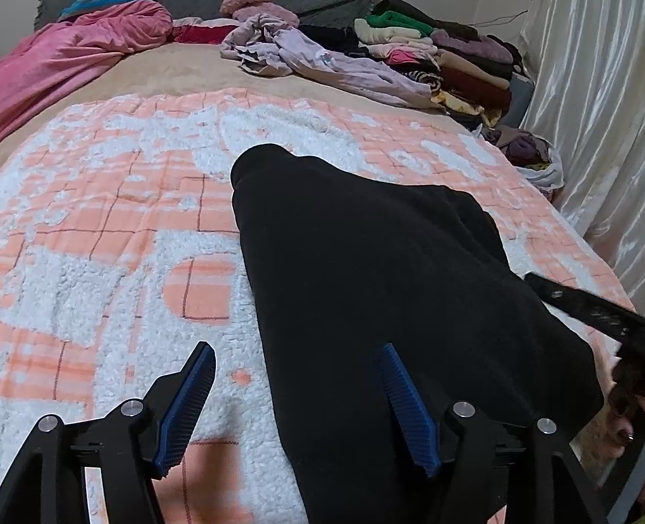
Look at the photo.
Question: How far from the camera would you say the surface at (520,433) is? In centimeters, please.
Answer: Roughly 6.4 centimetres.

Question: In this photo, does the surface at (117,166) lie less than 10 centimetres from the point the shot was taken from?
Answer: no

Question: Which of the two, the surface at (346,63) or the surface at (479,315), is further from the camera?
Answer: Looks like the surface at (346,63).

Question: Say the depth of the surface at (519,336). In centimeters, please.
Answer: 13.6 centimetres or so.

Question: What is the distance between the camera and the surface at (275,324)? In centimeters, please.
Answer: Close to 14.1 centimetres.

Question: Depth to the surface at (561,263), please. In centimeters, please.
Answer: The camera is 33.7 centimetres from the surface at (561,263).

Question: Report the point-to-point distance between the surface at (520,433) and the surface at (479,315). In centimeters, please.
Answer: I get 8.1 centimetres.

